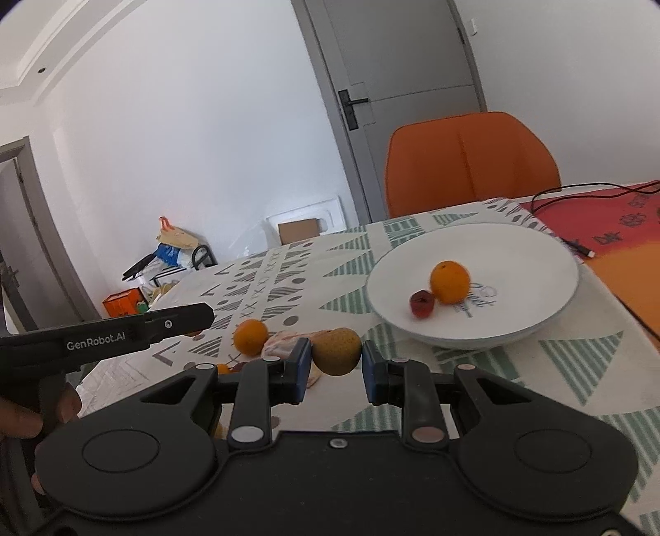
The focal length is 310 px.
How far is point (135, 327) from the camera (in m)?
0.13
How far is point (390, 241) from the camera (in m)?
0.45
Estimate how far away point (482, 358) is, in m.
0.22
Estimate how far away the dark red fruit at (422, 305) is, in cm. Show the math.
True span ≈ 2.5 cm
Endpoints: (422, 290), (422, 318)
Span in the image = 318 - 290 = 28 px
Distance from the camera = focal length * true span / span in the image = 310 * 2.5 / 28 = 27.7 cm
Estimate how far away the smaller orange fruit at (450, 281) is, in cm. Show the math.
True span ≈ 4.0 cm
Endpoints: (450, 261), (450, 304)
Span in the image = 304 - 261 = 43 px
Distance from the camera = focal length * true span / span in the image = 310 * 4.0 / 43 = 28.8 cm
